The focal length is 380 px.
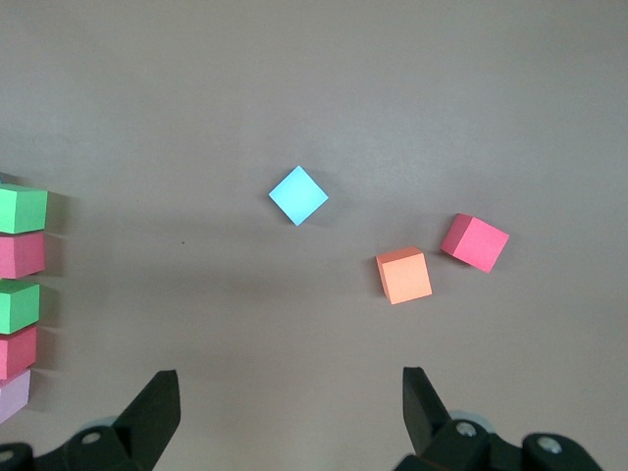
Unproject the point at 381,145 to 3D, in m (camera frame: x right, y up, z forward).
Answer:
(0.097, 0.138, 0.571)

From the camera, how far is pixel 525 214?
23.13 inches

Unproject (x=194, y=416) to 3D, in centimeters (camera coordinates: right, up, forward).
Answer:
(-20.3, -30.0, 62.9)

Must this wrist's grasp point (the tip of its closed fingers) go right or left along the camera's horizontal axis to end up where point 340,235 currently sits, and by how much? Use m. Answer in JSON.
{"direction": "right", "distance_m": 0.047}

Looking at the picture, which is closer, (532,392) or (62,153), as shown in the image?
(62,153)

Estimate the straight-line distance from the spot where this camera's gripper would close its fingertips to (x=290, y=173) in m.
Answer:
0.386

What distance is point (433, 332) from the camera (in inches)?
24.11

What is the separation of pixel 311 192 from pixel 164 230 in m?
0.242

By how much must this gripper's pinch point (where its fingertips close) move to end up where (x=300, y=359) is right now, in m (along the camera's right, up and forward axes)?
(-0.015, -0.140, 0.453)

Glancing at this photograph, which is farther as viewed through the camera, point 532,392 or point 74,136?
point 532,392

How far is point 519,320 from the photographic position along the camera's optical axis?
2.004ft

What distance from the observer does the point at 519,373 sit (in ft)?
2.045

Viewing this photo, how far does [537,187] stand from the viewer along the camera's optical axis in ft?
1.910

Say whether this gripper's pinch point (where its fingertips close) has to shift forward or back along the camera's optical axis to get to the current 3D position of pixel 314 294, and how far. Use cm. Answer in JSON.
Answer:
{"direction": "forward", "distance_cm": 43.8}

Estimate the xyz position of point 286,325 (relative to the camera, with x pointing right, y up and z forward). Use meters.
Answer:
(-0.049, -0.141, 0.609)

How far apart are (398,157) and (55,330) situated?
61.1 cm

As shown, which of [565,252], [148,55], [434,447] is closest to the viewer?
[434,447]

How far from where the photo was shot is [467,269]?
59.9 cm

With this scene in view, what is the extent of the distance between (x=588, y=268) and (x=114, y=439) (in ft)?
2.287

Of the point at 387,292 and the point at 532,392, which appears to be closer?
the point at 387,292

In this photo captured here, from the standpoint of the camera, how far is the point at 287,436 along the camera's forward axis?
0.636 meters

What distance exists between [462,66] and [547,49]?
12.7 cm

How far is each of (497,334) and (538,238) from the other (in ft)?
0.544

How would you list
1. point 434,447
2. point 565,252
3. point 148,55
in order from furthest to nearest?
point 565,252, point 148,55, point 434,447

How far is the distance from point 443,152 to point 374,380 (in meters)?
0.379

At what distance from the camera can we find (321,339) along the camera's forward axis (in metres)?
0.612

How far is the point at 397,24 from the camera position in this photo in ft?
1.798
